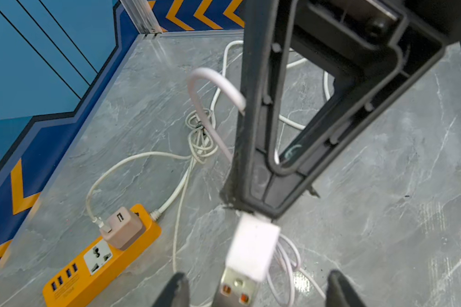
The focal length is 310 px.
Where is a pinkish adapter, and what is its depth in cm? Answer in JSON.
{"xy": [120, 225], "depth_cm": 40.2}
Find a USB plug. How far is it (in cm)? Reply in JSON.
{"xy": [251, 247], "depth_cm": 9.8}
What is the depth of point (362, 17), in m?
0.102
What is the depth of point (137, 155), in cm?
56.5
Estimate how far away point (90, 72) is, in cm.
69.3
